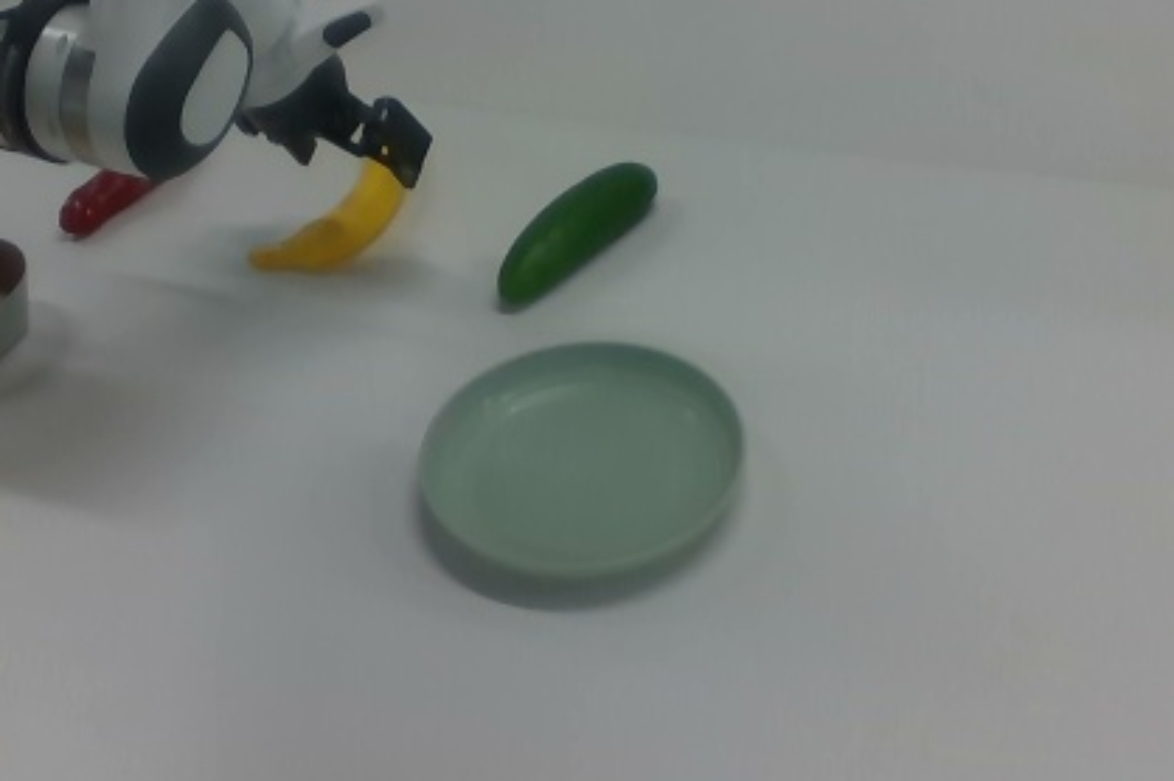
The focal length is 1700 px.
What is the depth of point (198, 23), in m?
0.975
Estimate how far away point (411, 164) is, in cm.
117.9
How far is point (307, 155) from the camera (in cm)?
127.6
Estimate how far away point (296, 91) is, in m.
1.109
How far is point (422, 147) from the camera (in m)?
1.185
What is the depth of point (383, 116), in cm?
114.7
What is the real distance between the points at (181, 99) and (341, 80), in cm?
20.1
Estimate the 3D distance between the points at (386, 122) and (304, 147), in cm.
14.1
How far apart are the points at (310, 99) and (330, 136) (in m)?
0.058
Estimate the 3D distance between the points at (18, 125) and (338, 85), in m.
0.231
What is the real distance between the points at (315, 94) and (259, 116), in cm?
4.1
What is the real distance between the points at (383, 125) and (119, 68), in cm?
23.7
